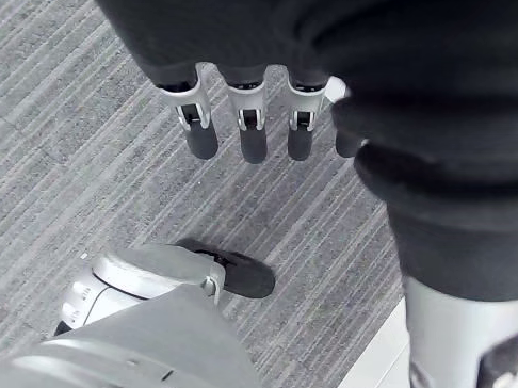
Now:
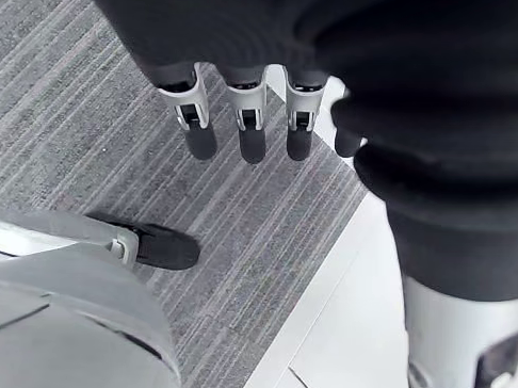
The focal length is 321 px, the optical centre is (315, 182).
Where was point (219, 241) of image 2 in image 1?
[293, 273]
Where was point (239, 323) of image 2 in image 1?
[308, 358]
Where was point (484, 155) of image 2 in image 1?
on the gripper
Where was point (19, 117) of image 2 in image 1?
[133, 153]
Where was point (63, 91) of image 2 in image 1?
[170, 130]
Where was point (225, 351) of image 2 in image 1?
[293, 385]
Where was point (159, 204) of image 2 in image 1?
[242, 233]
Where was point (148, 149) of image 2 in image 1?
[236, 183]
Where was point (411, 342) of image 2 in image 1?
on the gripper
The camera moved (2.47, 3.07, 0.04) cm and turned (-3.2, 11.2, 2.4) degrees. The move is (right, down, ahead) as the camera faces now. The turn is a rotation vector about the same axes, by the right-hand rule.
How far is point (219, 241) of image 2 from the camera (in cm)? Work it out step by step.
Same point in image 1: (293, 273)
Lens distortion: small
With the camera's turn undone = (293, 273) rotated by (3.2, -11.2, -2.4) degrees = (233, 259)
Shift in y = 259 - 241 = 18 px
Pixels from centre = 259 - 182 = 77 px
Depth = (focal length * move down - pixels from centre * move ahead) / shift = (321 * 3.07 - 77 * 0.04) / 18 = (985.47 - 3.08) / 18 = 982.39 / 18 = 54.6 cm
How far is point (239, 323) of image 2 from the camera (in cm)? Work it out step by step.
Same point in image 1: (308, 358)
Lens distortion: small
With the camera's turn undone = (308, 358) rotated by (3.2, -11.2, -2.4) degrees = (252, 340)
Shift in y = 340 - 323 = 17 px
Pixels from centre = 340 - 182 = 158 px
Depth = (focal length * move down - pixels from centre * move ahead) / shift = (321 * 3.07 - 158 * 0.04) / 17 = (985.47 - 6.32) / 17 = 979.15 / 17 = 57.6 cm
